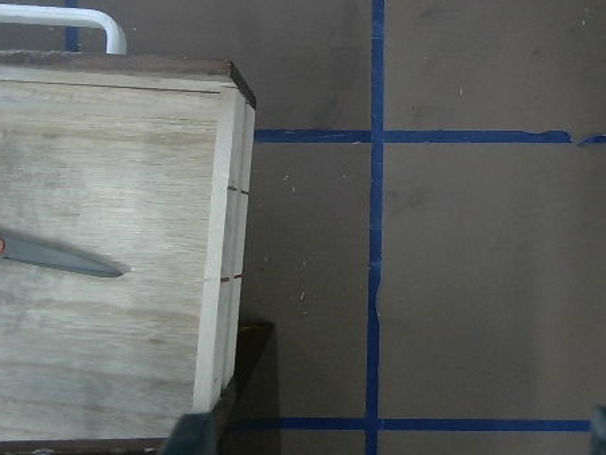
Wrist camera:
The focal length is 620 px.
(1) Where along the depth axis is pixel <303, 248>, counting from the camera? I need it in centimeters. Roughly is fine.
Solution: 50 centimeters
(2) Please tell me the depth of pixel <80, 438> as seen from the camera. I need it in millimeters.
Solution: 398 millimeters
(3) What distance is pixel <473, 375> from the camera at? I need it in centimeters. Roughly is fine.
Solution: 50 centimeters
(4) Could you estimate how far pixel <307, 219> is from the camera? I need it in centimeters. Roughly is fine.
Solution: 50 centimeters
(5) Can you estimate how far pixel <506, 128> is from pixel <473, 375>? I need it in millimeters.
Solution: 202 millimeters
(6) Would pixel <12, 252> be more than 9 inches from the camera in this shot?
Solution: Yes
